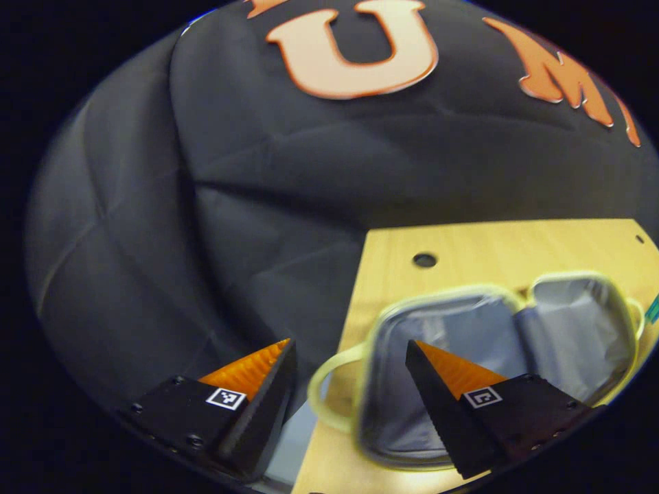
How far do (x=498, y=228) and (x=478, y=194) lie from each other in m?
0.127

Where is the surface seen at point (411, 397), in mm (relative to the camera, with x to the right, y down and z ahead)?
(90, 199, 184)

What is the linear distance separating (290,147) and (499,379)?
496mm

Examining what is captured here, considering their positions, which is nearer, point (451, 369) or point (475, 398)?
point (475, 398)

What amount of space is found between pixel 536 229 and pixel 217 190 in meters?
0.840

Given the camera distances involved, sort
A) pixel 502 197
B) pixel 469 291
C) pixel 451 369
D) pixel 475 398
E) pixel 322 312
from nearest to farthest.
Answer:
pixel 475 398
pixel 451 369
pixel 469 291
pixel 502 197
pixel 322 312

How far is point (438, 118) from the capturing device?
1.009ft

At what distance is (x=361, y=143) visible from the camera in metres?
0.380

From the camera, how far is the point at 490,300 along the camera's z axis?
0.238 m

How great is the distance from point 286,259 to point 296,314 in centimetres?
17.3

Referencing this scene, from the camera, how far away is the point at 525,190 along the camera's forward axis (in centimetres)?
34.0

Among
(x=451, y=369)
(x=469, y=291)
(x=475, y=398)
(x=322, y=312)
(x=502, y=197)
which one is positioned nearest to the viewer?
(x=475, y=398)

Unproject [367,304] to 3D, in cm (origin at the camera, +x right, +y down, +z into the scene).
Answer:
(6.7, 11.8, 37.5)

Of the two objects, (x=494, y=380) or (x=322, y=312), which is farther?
(x=322, y=312)

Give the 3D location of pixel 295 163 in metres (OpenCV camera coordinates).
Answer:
(-0.076, -0.202, 0.436)

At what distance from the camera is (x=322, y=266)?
1.823 feet

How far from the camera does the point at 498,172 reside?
34.4 centimetres

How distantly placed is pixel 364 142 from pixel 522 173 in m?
0.360

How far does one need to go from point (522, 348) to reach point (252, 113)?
661 millimetres

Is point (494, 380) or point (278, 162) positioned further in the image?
point (278, 162)

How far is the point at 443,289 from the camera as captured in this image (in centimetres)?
34.9

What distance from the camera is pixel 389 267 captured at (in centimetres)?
43.6

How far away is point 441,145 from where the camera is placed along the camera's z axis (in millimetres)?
346
